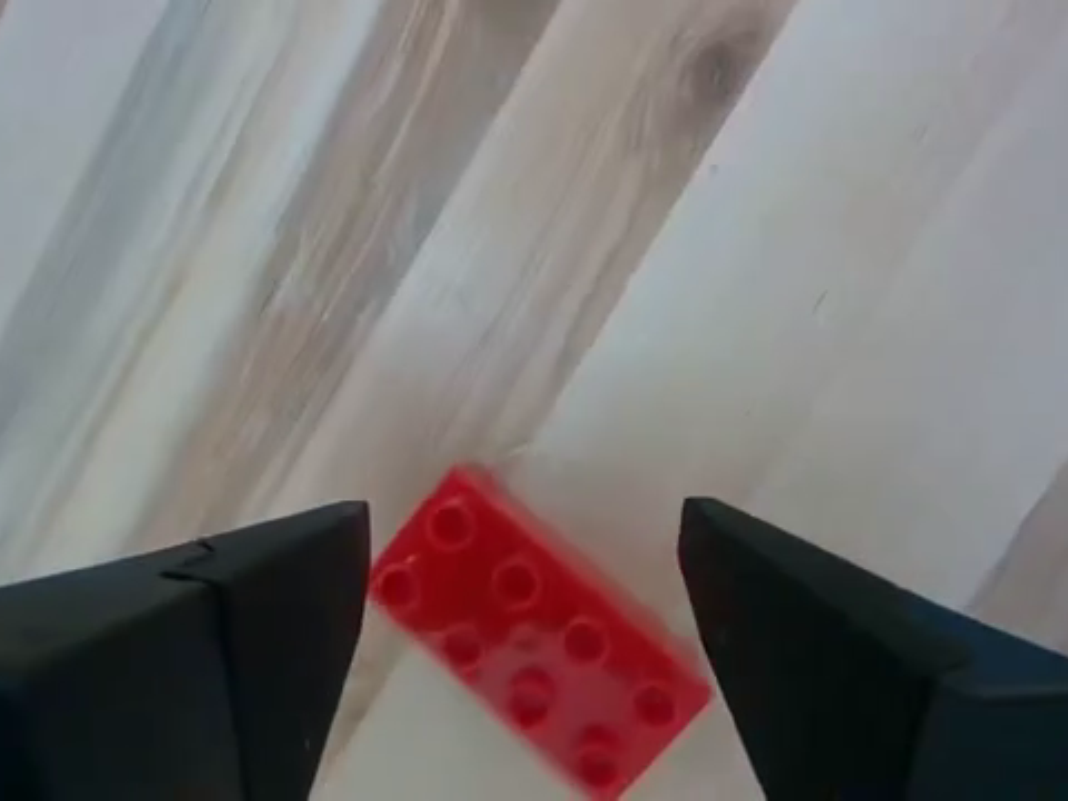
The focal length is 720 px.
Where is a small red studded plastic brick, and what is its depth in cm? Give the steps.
Pixel: (539, 659)
Edge pixels: (481, 696), (595, 568)
Apparent size = √((595 − 481)² + (696 − 568)²) = 171 px
True size ≈ 3.2 cm
Distance = focal length × true size / apparent size = 720 × 3.2 / 171 = 13.5 cm
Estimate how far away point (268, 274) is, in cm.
16.8
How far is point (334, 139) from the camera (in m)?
0.164
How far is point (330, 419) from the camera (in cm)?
16.5
